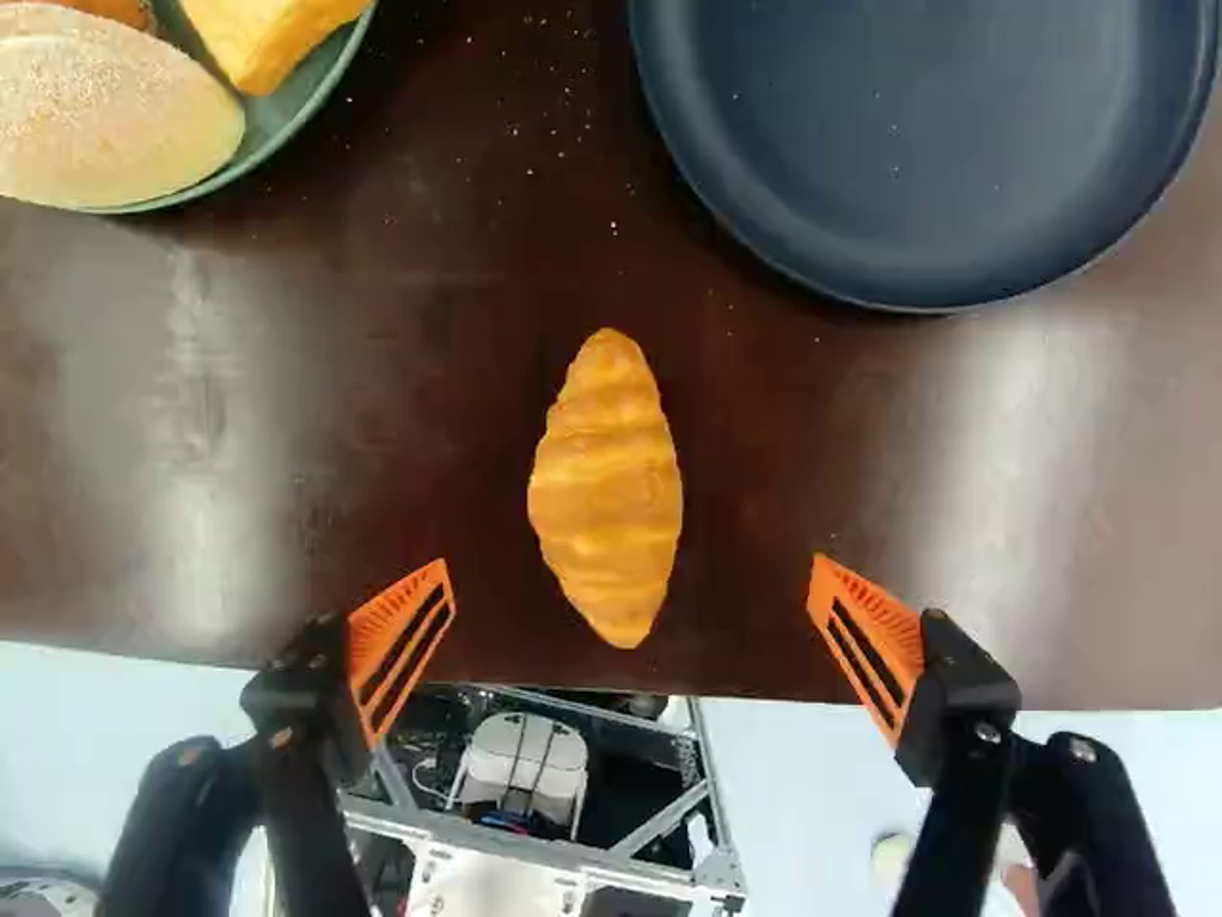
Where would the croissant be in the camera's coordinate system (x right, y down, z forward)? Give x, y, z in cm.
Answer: [-1.0, 0.7, 18.2]
